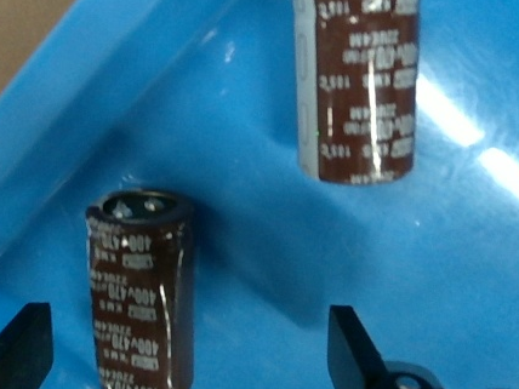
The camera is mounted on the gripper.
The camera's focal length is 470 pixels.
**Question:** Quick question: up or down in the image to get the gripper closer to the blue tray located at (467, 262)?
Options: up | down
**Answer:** up

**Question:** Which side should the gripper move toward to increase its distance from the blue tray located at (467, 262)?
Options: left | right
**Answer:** left

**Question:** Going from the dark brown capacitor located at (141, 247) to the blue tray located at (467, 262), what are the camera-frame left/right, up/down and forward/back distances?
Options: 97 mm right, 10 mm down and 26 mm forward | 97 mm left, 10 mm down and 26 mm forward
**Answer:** 97 mm right, 10 mm down and 26 mm forward

